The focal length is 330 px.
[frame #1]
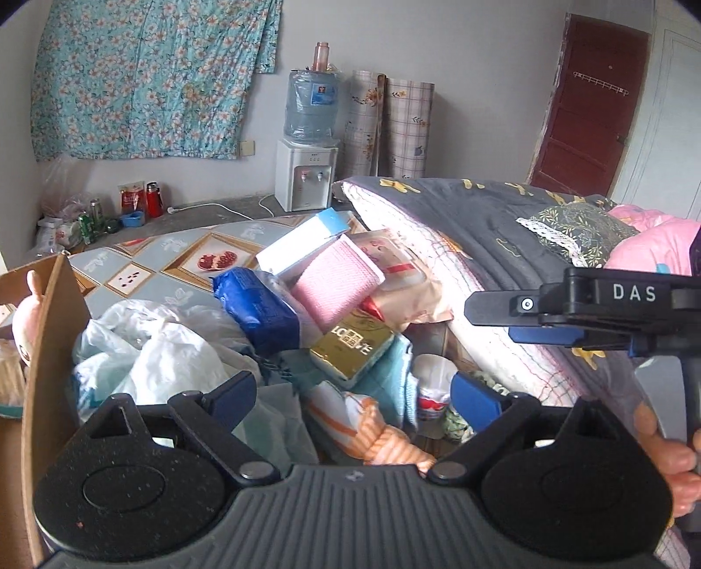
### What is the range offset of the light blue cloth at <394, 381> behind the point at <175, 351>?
8.8 centimeters

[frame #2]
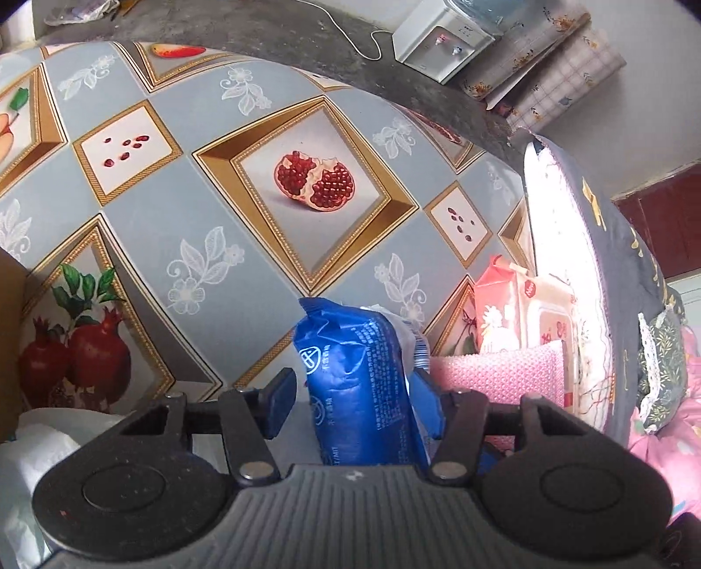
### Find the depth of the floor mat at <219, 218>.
19.7 centimeters

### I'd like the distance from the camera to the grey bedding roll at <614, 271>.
37.1 centimeters

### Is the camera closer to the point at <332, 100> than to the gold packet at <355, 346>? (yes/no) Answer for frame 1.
No

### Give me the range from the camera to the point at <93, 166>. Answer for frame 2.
15.6 centimeters

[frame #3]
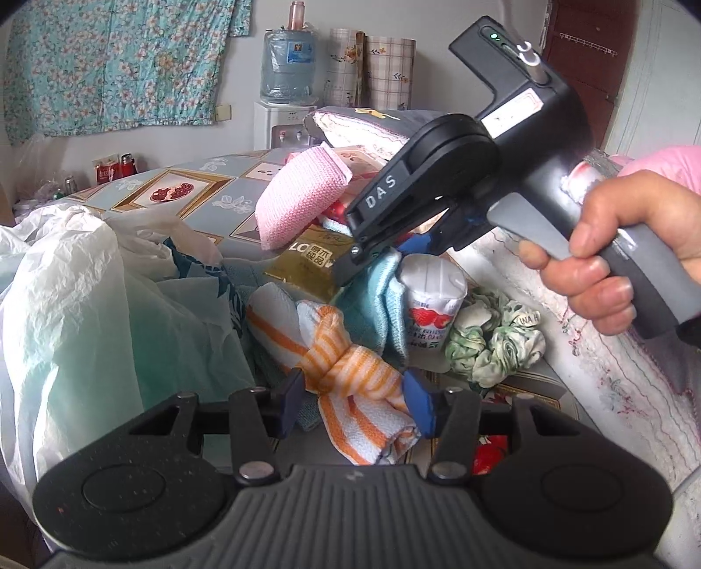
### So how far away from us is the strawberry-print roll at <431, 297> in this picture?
19.7 centimeters

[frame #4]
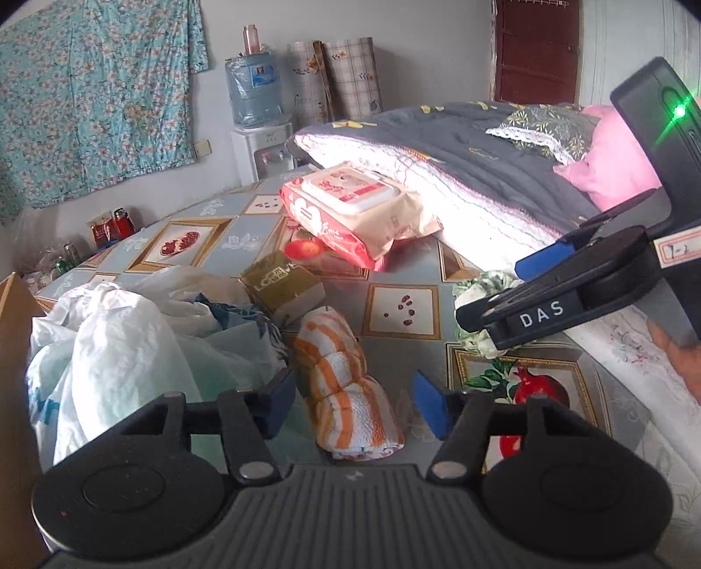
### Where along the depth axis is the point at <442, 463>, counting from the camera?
6.3 centimeters

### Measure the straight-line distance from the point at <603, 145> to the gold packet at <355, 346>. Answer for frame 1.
269.1 centimeters

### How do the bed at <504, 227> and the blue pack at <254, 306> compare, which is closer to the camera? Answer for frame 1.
The blue pack

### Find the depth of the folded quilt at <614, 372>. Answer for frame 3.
20.1 centimeters

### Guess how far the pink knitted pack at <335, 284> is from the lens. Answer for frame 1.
37.5 centimeters

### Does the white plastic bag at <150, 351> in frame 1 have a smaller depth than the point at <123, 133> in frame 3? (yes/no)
Yes

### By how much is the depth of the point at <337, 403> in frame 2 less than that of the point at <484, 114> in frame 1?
179.1 centimeters

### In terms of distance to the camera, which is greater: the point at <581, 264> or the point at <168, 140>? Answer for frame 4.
The point at <168, 140>

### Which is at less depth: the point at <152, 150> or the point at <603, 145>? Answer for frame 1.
The point at <152, 150>

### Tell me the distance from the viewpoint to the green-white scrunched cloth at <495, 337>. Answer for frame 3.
21.4 centimeters

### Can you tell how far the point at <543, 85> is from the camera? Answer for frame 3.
10.9 centimeters

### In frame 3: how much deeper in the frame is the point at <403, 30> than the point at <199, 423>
133.2 centimeters

